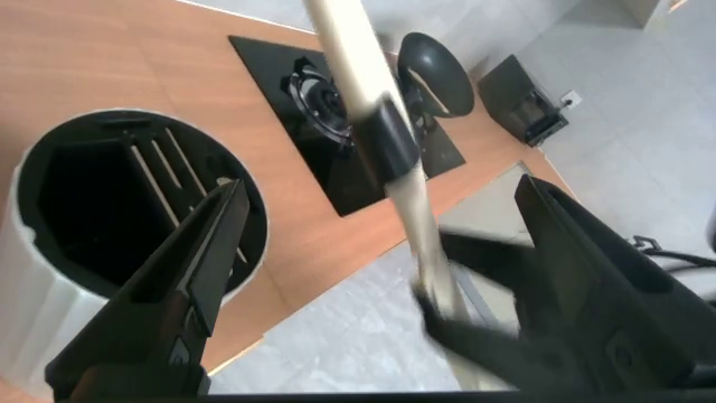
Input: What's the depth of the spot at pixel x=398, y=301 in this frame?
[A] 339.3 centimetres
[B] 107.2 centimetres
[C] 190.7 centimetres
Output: C
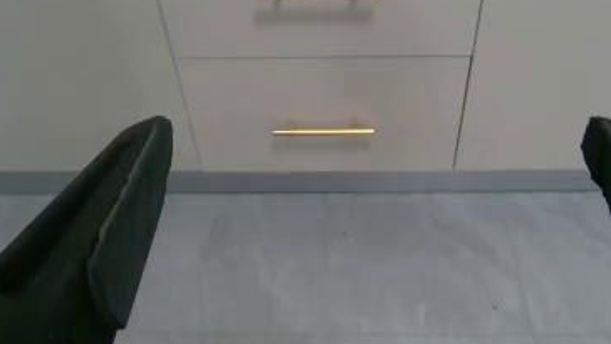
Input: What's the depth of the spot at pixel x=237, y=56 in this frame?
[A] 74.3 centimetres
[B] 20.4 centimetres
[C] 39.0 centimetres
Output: A
